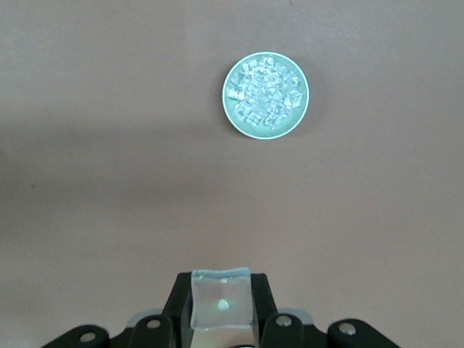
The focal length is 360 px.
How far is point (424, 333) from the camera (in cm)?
73.8
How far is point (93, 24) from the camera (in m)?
0.585
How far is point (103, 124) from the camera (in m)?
0.625
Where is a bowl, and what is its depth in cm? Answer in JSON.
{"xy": [265, 91], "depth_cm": 58.4}
